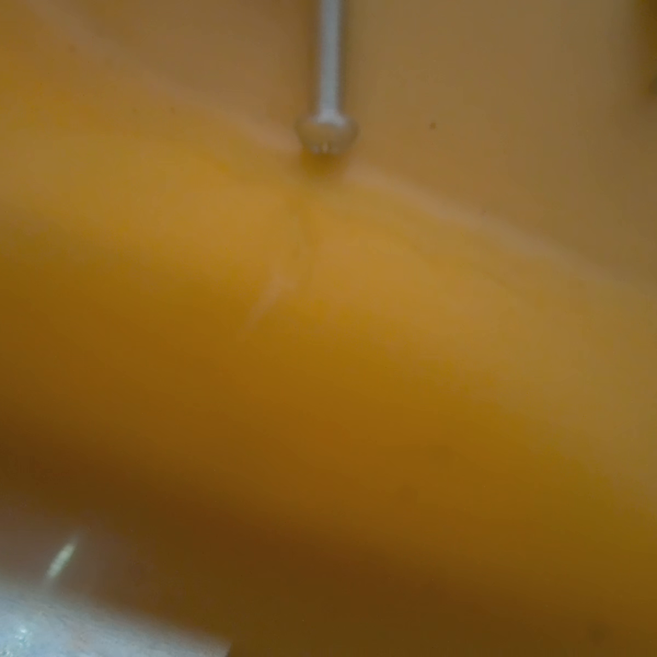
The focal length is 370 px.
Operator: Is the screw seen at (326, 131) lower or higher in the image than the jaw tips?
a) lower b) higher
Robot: b)
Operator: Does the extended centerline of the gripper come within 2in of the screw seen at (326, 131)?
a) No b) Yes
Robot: a)
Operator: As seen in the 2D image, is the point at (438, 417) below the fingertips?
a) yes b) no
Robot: b)
